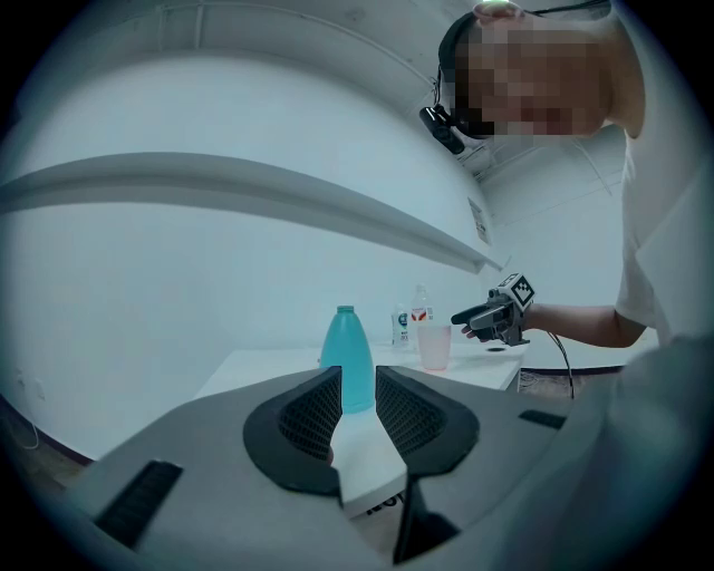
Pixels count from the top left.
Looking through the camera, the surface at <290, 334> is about 27 inches away.
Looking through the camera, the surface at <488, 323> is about 12 inches away.
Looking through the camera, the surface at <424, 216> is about 43 inches away.
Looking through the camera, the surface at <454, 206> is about 58 inches away.
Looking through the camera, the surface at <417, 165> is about 50 inches away.
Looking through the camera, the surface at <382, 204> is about 36 inches away.
